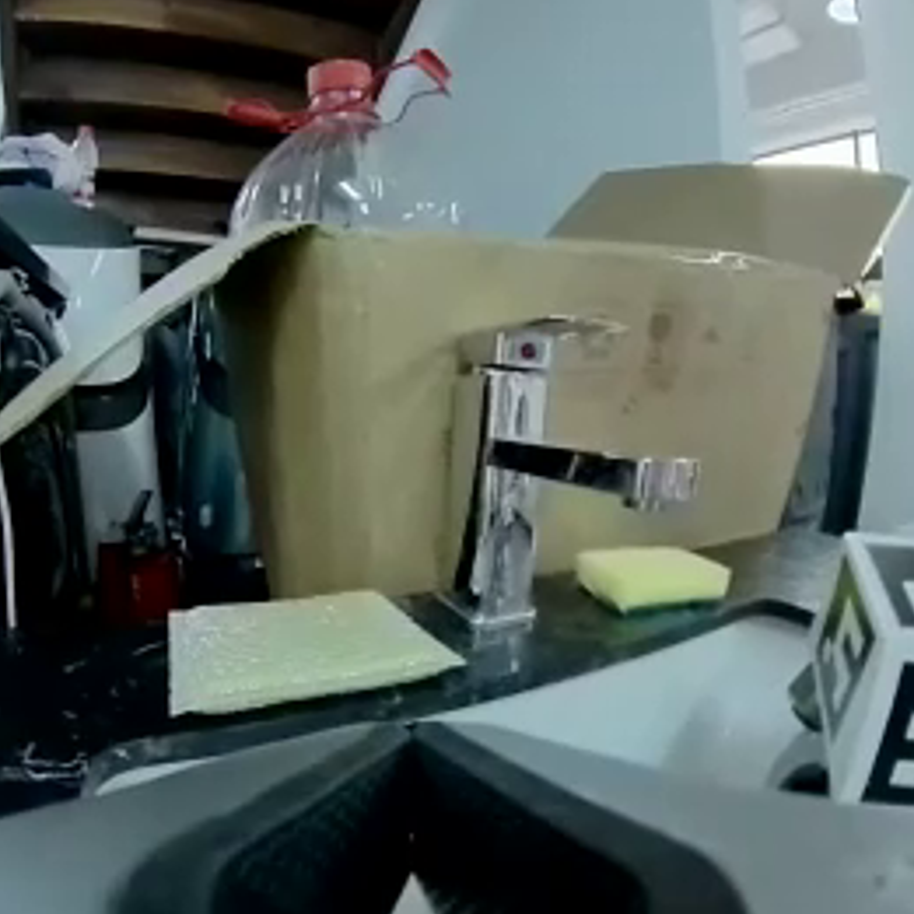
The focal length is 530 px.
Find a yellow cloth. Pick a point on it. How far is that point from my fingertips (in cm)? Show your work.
Where the fingertips would meet: at (429, 692), depth ≈ 11.0 cm
Yellow cloth: at (302, 649), depth ≈ 23.5 cm
Forward = object depth - fingertip depth = 23.5 - 11.0 = 12.5 cm
Right of the fingertips ≈ -5.0 cm
Down from the fingertips ≈ 4.0 cm
Straight-line distance = sqrt(forward^2 + right^2 + down^2) = sqrt(12.5^2 + (-5.0)^2 + 4.0^2) = 14.0 cm
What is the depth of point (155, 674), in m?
0.223
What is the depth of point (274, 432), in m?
0.382
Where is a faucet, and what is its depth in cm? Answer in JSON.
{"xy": [502, 471], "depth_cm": 28.5}
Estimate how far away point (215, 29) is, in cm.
132.4
